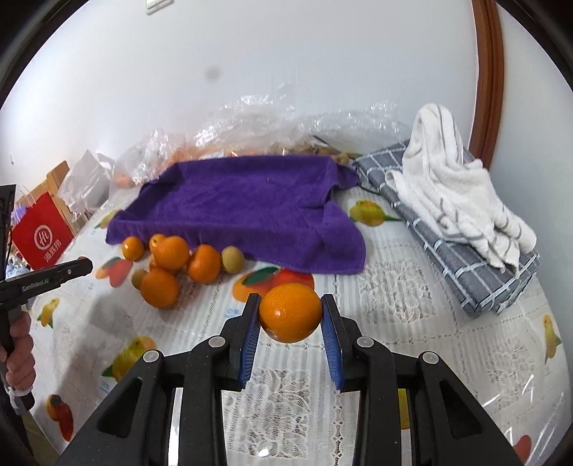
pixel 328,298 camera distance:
108 millimetres.
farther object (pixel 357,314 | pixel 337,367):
Pixel 357,314.
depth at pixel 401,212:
261 millimetres.
